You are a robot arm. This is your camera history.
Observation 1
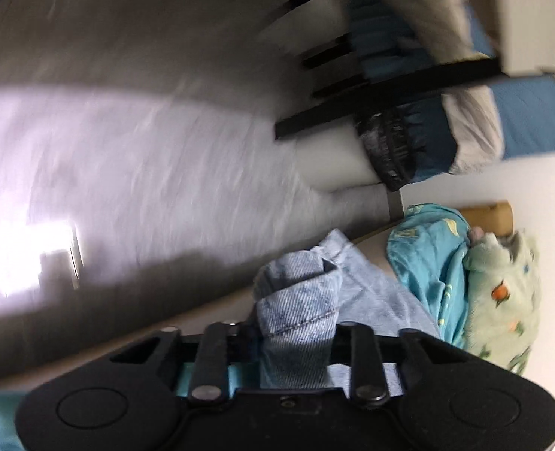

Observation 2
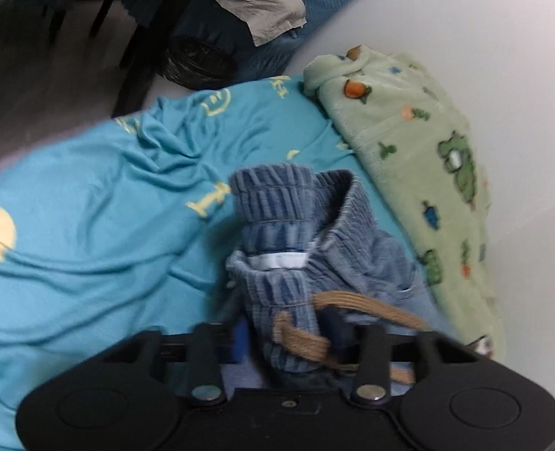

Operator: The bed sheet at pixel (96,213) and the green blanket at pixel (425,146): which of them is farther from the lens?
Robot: the green blanket
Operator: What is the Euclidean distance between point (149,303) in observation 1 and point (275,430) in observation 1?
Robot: ~41.2 centimeters
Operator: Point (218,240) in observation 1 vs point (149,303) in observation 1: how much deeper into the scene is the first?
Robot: ~11.4 centimeters
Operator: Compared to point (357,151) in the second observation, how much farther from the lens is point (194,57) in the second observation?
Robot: ~14.2 centimeters
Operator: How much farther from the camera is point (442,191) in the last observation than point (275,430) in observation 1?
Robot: 44.7 centimeters
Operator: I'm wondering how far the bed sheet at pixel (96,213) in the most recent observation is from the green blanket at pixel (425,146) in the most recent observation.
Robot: ~55.7 centimeters
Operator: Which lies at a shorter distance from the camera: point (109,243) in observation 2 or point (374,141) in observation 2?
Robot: point (109,243) in observation 2
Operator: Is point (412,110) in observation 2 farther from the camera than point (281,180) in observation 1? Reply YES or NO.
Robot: NO
